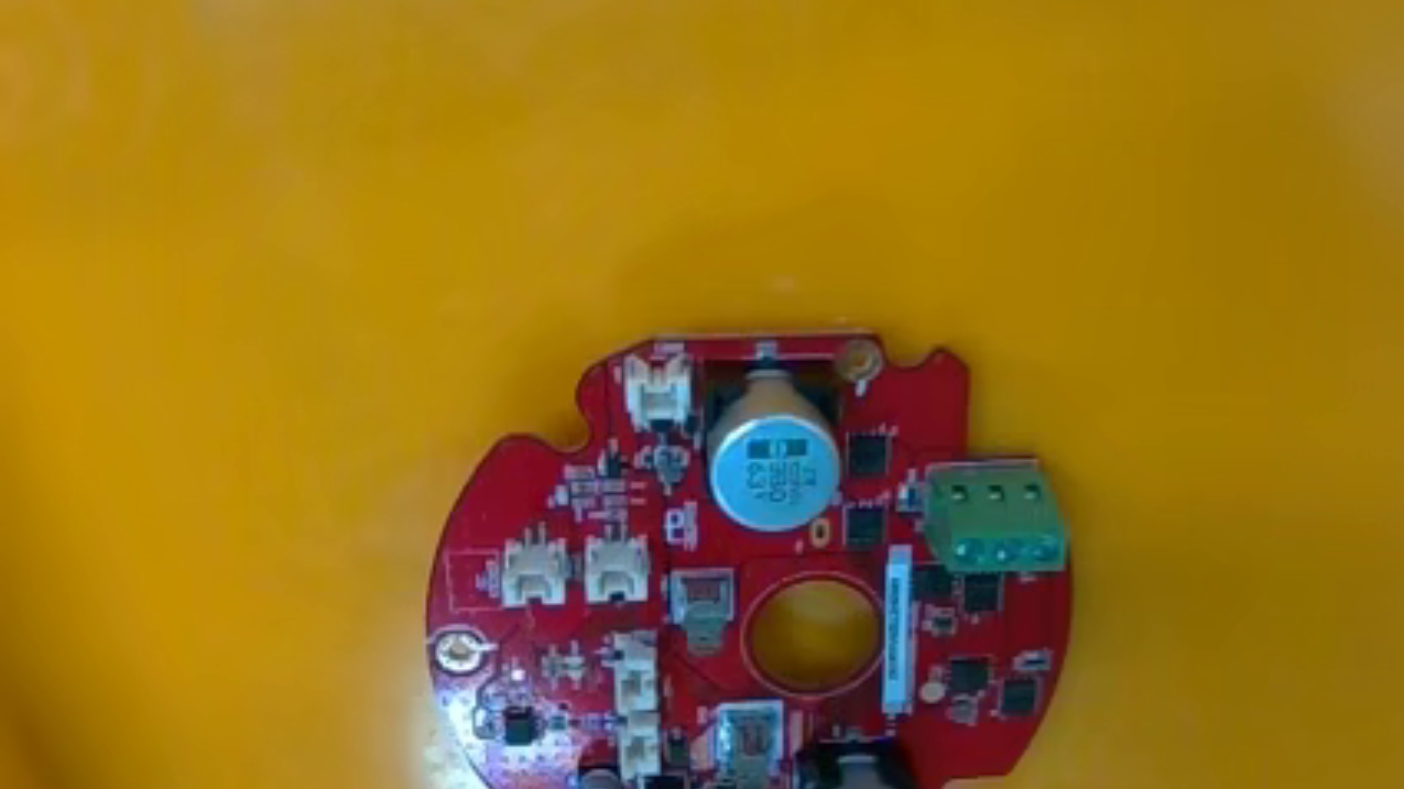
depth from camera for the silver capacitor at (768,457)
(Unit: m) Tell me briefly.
Approximately 0.16 m.

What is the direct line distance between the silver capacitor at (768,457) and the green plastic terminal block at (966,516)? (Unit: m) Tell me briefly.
Around 0.03 m.

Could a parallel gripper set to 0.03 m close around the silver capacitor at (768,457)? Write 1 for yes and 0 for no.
1

